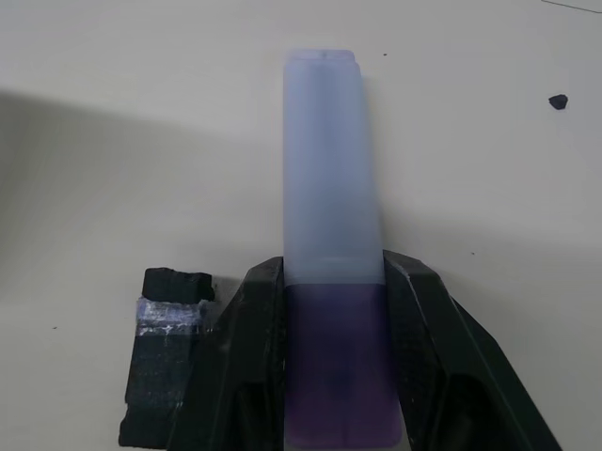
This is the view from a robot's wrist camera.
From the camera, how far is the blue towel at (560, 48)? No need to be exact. There isn't a blue towel in this view.
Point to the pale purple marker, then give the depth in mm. (324, 169), 96 millimeters
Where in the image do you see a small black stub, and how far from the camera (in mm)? (166, 362), 85 millimeters
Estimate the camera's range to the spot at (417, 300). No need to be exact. It's roughly 69 millimeters from the lens.
